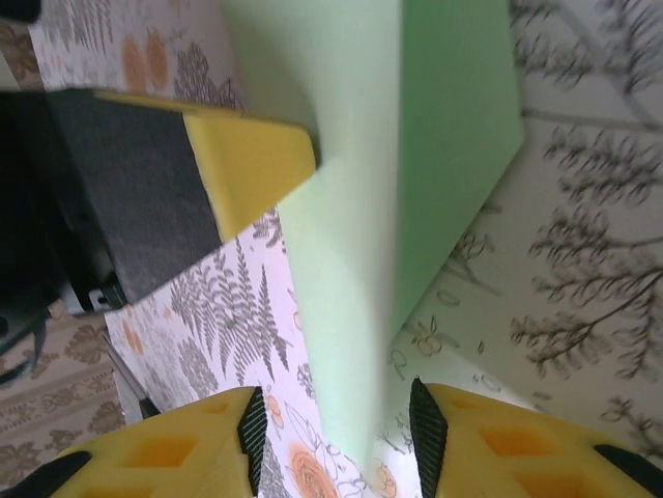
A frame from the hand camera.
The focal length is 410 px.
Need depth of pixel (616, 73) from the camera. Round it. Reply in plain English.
Seen from the camera, pixel (616, 73) lies at a depth of 3in.

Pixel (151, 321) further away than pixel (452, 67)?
Yes.

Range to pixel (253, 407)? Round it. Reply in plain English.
Pixel (253, 407) appears at a camera distance of 3in.

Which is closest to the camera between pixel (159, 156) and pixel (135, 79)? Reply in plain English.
When pixel (159, 156) and pixel (135, 79) are compared by distance to the camera, the closer is pixel (159, 156).

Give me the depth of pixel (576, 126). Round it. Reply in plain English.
The scene depth at pixel (576, 126) is 3in.

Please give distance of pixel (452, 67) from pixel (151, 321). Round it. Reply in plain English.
From pixel (452, 67) to pixel (151, 321) it is 14in.

